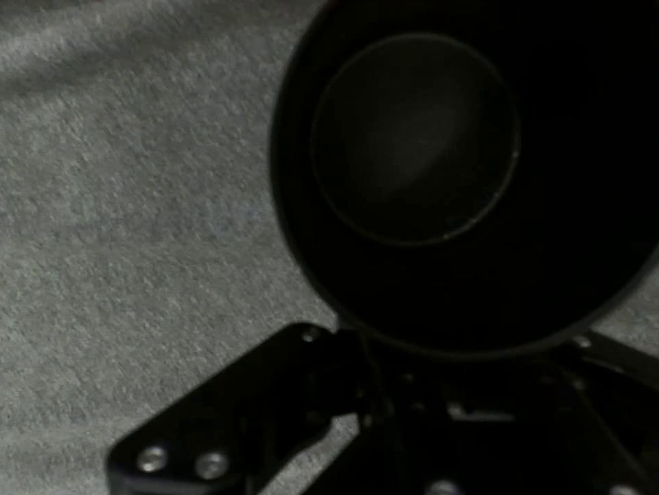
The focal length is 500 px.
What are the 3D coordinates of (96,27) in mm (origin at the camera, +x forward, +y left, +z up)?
(223, 103, 97)

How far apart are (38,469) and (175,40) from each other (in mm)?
248

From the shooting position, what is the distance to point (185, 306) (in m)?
0.257

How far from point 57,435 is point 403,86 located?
263 mm

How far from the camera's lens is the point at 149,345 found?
263 mm

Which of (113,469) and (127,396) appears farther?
(127,396)

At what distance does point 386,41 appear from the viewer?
15.8 cm

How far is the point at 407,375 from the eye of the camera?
9.9 centimetres

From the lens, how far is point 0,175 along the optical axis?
0.801 feet

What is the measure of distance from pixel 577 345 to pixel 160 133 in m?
0.196

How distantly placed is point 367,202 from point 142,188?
0.125 metres

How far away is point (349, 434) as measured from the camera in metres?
0.267

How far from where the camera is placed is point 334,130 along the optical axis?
0.168 metres

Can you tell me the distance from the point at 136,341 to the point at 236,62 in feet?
0.490

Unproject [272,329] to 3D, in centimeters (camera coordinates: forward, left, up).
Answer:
(25.7, 2.9, -4.2)

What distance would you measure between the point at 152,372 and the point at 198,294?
5.3 cm

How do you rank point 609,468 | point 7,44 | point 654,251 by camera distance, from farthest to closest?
1. point 7,44
2. point 654,251
3. point 609,468

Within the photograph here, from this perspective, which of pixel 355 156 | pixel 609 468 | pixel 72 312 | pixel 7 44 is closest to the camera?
pixel 609 468

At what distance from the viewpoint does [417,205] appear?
0.570 ft

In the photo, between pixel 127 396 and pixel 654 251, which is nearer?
pixel 654 251

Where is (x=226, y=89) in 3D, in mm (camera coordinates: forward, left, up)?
(229, 47, 72)

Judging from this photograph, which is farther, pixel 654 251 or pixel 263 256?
pixel 263 256

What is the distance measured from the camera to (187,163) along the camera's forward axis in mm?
239
